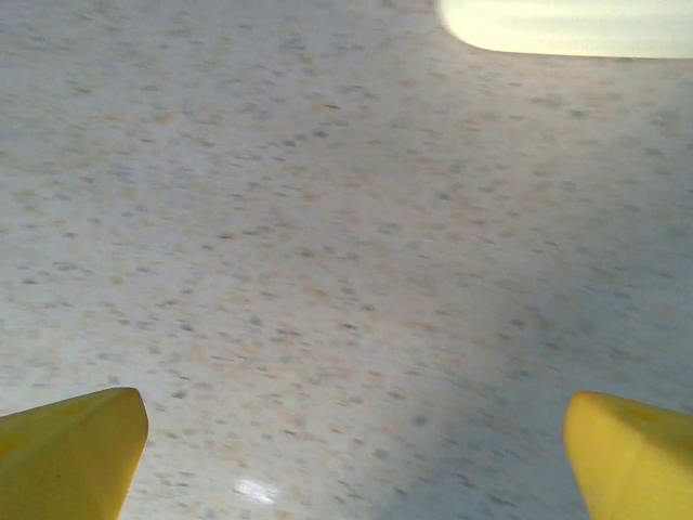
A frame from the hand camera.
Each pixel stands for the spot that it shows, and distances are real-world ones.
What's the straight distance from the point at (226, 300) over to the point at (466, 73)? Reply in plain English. Measured point to point, the point at (226, 300) and the point at (466, 73) are 12.6 cm apart.
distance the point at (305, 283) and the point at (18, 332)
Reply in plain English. Straight-line distance, the point at (305, 283) to the point at (18, 332): 12.4 cm.
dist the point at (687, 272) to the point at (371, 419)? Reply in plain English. In the real scene, the point at (687, 272) and the point at (371, 419) are separated by 12.1 cm, point to point.
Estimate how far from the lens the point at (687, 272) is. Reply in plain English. The depth of the point at (687, 272) is 14.3 cm.
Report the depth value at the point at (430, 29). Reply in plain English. The camera depth at the point at (430, 29) is 16.1 cm.
